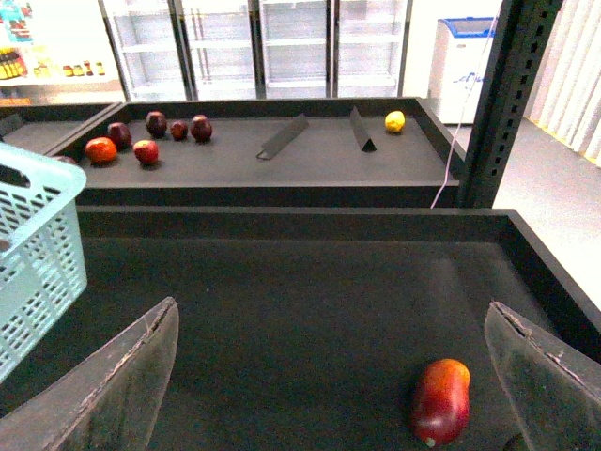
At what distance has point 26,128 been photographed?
1.485m

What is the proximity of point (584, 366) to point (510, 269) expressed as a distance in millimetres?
755

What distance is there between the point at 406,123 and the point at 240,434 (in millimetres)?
1253

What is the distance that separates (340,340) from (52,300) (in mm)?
422

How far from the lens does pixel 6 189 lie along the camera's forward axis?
53.3cm

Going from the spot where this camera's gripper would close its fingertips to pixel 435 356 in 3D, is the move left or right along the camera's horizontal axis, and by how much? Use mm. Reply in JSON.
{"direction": "right", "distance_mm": 197}

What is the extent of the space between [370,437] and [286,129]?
1068 mm

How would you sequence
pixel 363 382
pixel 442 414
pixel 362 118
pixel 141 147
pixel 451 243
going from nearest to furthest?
1. pixel 442 414
2. pixel 363 382
3. pixel 451 243
4. pixel 141 147
5. pixel 362 118

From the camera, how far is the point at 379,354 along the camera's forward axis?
1.882 ft

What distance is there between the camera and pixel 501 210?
785 millimetres

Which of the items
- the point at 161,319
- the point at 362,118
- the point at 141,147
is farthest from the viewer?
the point at 362,118

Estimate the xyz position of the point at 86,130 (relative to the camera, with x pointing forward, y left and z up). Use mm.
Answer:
(1235, 712, 333)

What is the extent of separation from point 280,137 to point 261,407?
0.946 metres

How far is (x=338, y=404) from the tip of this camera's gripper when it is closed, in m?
0.462

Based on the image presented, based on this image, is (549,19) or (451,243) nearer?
(549,19)

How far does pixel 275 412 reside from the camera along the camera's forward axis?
0.500 metres

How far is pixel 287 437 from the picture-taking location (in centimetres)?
47.2

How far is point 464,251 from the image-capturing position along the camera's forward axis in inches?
30.93

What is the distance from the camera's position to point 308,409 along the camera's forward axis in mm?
502

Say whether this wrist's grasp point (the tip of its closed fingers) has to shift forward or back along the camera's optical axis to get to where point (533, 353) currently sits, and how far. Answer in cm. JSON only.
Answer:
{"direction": "back", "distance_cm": 2.0}

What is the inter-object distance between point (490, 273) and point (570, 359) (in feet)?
2.382

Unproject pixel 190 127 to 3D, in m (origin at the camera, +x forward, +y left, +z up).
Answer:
(1.408, 0.417, 0.388)

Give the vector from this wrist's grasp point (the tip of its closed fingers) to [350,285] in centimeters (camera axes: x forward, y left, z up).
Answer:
(60.7, -8.7, -8.2)

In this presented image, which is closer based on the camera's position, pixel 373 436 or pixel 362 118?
pixel 373 436

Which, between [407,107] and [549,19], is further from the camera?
[407,107]

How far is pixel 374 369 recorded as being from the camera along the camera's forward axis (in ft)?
1.807

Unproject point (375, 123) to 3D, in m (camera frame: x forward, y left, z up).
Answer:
(1.429, -0.285, 0.408)
